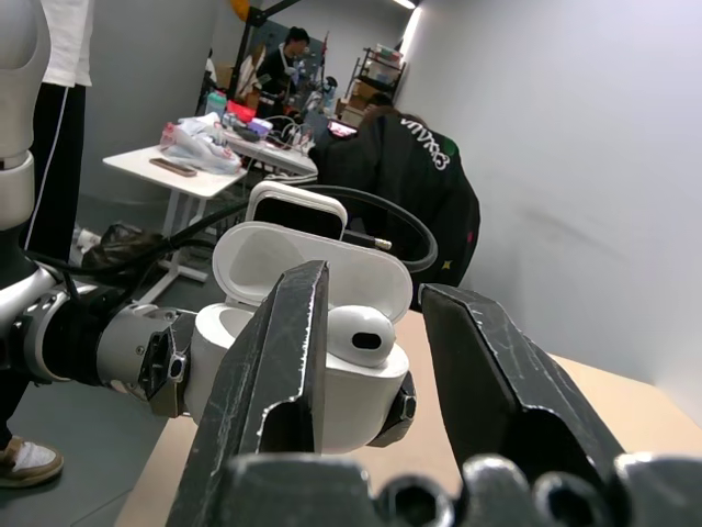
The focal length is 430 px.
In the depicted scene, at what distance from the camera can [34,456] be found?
3.361 feet

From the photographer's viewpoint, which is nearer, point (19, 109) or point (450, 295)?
point (450, 295)

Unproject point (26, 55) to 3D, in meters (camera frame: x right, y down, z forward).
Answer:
(-0.175, -0.114, 0.236)

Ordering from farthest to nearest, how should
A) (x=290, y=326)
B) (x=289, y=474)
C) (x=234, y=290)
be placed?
(x=234, y=290) → (x=290, y=326) → (x=289, y=474)

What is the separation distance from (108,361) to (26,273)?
0.282ft

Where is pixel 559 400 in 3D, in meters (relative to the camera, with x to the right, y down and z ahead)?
(0.030, 0.019, 0.060)

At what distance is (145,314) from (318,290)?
23.0 cm

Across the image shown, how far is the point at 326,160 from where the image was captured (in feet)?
3.527

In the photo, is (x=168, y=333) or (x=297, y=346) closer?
(x=297, y=346)

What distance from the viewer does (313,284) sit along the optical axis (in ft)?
0.261

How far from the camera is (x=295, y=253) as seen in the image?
0.190m

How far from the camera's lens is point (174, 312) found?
0.885 ft

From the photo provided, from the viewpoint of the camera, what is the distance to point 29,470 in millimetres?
1003

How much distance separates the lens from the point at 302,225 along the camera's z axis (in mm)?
196

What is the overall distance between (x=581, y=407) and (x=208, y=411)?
0.170 ft

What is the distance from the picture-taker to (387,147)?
3.568 ft

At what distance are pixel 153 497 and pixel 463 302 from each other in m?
0.277

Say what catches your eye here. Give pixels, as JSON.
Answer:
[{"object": "open case", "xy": [280, 269]}]
